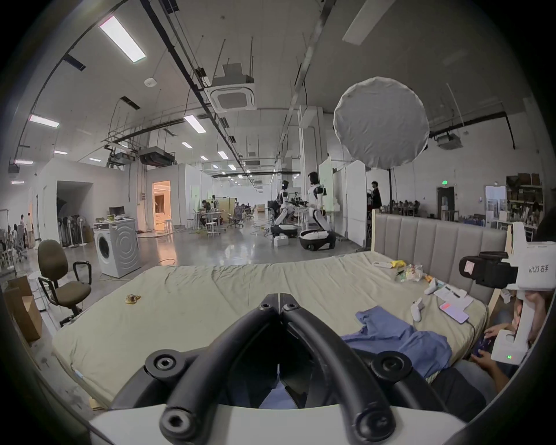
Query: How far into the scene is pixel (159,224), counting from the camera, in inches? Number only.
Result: 256
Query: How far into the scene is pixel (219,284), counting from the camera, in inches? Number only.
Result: 35
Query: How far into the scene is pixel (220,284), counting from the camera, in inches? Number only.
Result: 35
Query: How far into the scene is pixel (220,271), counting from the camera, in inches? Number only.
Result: 44
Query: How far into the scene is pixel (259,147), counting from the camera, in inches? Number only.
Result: 328
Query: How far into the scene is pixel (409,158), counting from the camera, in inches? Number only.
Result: 42
